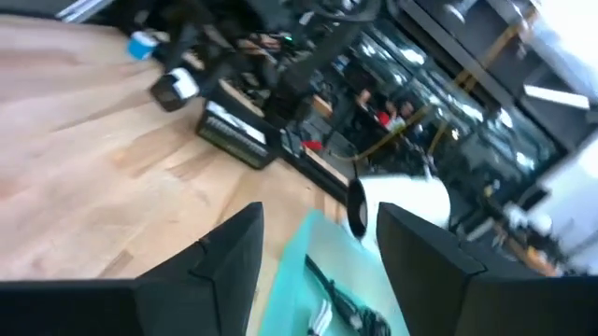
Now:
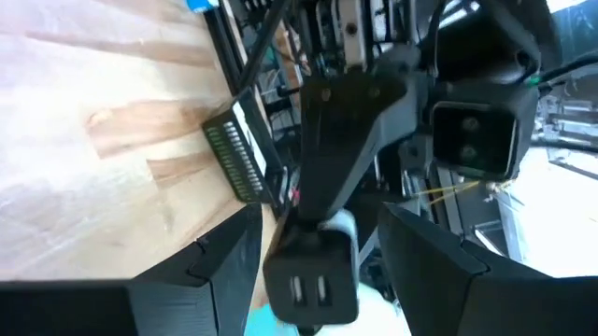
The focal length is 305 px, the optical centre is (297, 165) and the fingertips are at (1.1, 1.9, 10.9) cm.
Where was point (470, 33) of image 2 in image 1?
out of view
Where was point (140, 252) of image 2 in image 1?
[190, 222]
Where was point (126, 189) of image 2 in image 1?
[162, 190]
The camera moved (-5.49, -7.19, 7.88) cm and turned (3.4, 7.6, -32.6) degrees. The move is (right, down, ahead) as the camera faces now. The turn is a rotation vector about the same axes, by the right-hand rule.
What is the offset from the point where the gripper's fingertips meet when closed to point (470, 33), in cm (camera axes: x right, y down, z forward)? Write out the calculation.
Match in image 1: out of view, so can't triangulate
Depth by eye ≈ 15.5 cm
Right of the camera = (x - centre x) · depth / focal length = (470 - 297) · 15.5 / 305 = 8.8 cm
Down from the camera = (y - centre y) · depth / focal length = (33 - 165) · 15.5 / 305 = -6.7 cm
From the fingertips = (right, down, depth) - fingertips = (8.8, -6.7, 15.5) - (1.1, 1.9, 10.9) = (7.7, -8.6, 4.6) cm
Is that point where the fingertips would close? no
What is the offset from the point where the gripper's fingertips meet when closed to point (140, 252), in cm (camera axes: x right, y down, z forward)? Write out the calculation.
Match in image 1: (190, 222)
Lens distortion: small
With the camera's turn undone = (190, 222) rotated by (-3.4, -7.6, 32.6) degrees = (123, 161)
Disparity in y = 161 - 252 = -91 px
Pixels from centre = 161 - 165 = -4 px
Depth = (focal length · move down - pixels from centre · move ahead) / disparity = (305 · (-7.19) - (-4) · 7.88) / (-91) = (-2192.95 - (-31.52)) / (-91) = -2161.43 / (-91) = 23.8 cm
Right of the camera ≈ -12.5 cm
Down from the camera ≈ 6.9 cm
From the fingertips = (right, down, depth) - fingertips = (-12.5, 6.9, 23.8) - (1.1, 1.9, 10.9) = (-13.6, 5.0, 12.9) cm
Is that point where the fingertips would close? no
